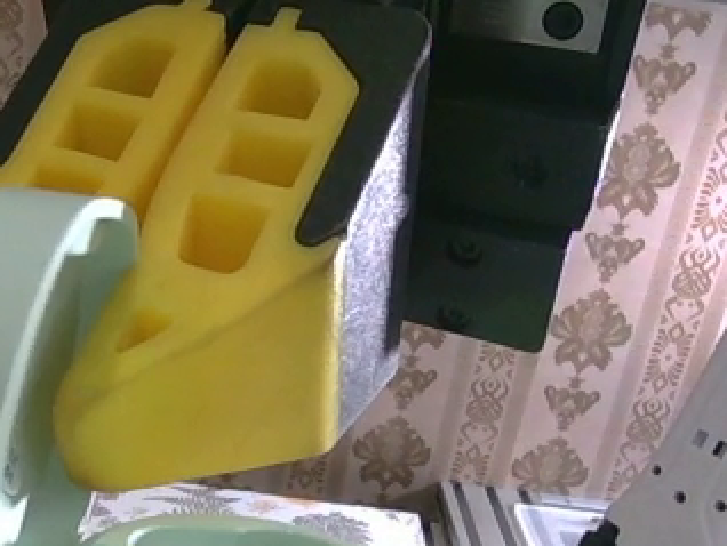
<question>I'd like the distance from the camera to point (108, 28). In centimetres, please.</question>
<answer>12.5 centimetres</answer>
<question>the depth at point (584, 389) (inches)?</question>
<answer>30.6 inches</answer>
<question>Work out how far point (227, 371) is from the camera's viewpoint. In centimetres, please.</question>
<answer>9.9 centimetres</answer>
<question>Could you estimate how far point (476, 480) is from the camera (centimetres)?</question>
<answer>79.4 centimetres</answer>
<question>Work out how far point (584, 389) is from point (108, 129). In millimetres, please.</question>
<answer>705 millimetres</answer>
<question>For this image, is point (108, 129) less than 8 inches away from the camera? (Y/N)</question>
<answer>Y</answer>
